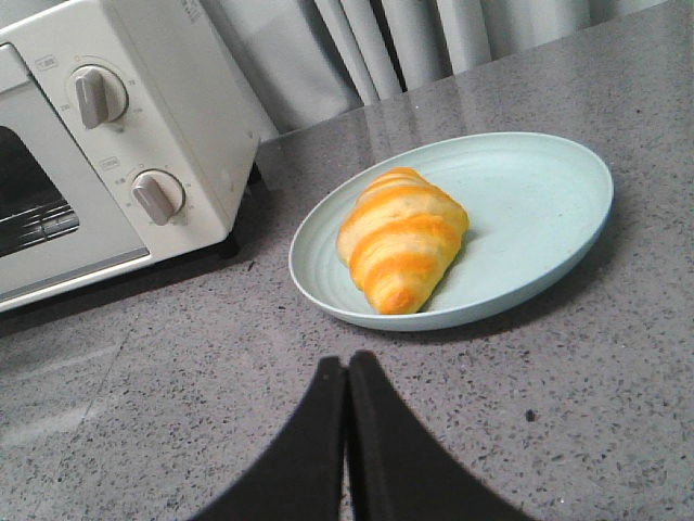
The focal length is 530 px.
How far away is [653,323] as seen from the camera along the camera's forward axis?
0.237 meters

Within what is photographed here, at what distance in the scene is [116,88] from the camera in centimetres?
33.7

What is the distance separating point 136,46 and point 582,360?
316 millimetres

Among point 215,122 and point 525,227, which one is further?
point 215,122

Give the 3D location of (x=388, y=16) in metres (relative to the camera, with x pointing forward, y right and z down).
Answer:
(0.598, 0.042, -0.260)

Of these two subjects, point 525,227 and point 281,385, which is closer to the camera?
point 281,385

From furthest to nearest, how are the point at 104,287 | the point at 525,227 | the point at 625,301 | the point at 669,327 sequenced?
1. the point at 104,287
2. the point at 525,227
3. the point at 625,301
4. the point at 669,327

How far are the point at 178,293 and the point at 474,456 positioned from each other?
0.902 ft

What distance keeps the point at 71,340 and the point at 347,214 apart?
0.232m

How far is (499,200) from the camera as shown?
0.358 metres

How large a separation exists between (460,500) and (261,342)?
0.273m

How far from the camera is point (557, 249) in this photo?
29.6 centimetres

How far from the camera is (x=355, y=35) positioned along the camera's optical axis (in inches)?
23.45

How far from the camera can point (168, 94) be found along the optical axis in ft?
1.200

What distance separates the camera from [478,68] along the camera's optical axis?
0.609m

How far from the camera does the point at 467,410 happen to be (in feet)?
0.764

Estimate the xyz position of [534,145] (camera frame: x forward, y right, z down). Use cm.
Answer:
(36.7, 12.6, -7.1)

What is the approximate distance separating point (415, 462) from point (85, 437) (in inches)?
11.70

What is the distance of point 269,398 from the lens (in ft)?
0.925

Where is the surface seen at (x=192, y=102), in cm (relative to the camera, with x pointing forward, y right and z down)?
(40.2, -12.0, -11.0)

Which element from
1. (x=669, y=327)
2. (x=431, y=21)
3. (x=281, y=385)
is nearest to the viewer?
(x=669, y=327)

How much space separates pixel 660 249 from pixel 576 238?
4.0cm

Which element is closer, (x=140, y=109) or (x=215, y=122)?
(x=140, y=109)
